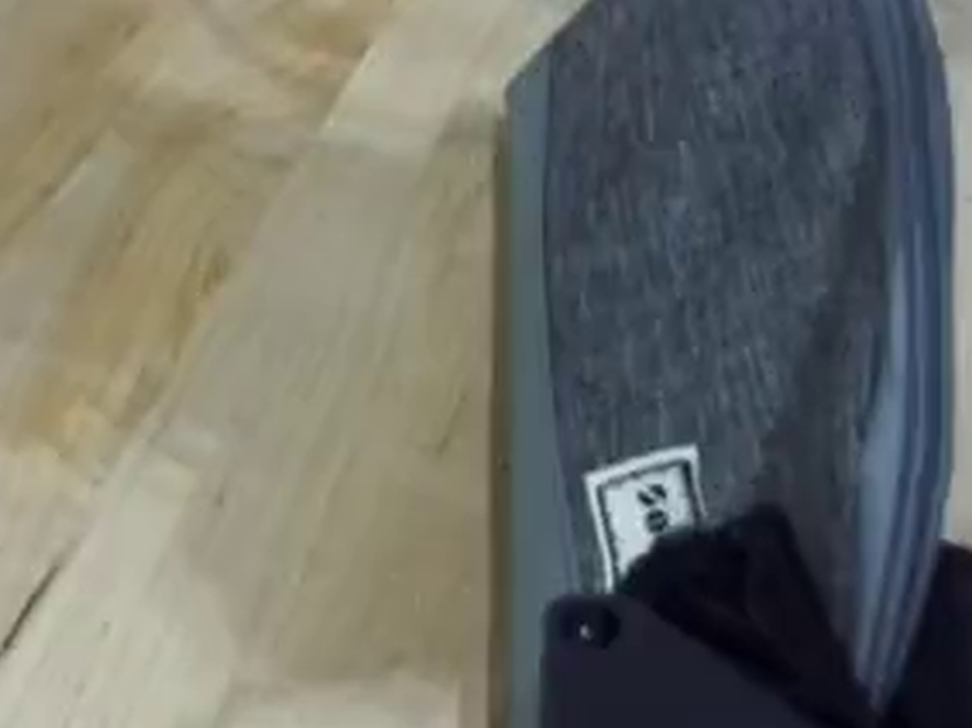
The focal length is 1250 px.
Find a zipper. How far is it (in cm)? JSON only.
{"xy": [908, 204], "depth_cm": 18.5}
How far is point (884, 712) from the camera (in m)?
0.17
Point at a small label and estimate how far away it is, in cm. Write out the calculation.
Position in the image: (637, 516)
Endpoints: (595, 525), (699, 503)
Size in the image = sqrt((699 - 595)^2 + (525 - 503)^2) = 106 px
Real size: about 1.7 cm
Depth = focal length * real size / size in the image = 1250 * 1.7 / 106 = 20.0 cm
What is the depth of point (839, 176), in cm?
19.4
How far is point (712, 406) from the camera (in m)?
0.20
